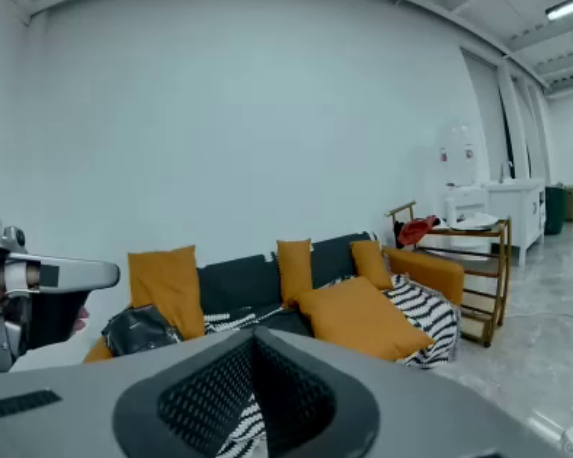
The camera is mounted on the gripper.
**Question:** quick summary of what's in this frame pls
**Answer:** A wide-angle view past a gripper shows a dark sofa with orange cushions and a black-and-white patterned throw against a white wall, with a wooden cart and a white cabinet off to the right.

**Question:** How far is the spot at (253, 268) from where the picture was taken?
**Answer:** ~1.24 metres

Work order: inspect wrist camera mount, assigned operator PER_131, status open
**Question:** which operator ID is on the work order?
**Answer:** The assigned operator is PER_131.

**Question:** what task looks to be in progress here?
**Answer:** Unclear, no object is being handled

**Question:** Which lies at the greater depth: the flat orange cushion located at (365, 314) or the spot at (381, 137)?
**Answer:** the spot at (381, 137)

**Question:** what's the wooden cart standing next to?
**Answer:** The wooden cart is next to the arm of the sofa.

